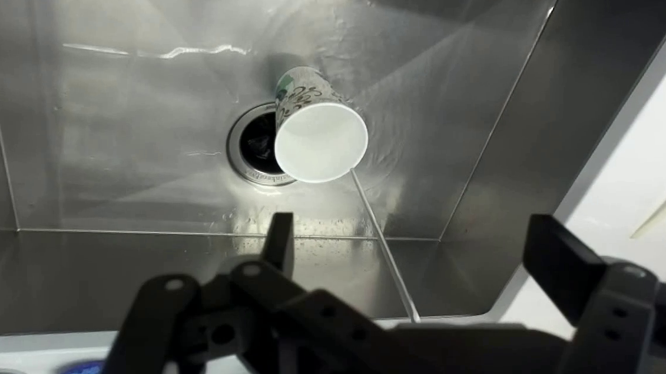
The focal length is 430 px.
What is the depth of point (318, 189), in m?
0.573
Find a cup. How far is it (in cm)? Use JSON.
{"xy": [322, 132], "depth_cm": 39.5}
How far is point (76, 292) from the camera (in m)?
0.472
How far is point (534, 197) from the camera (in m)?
0.479
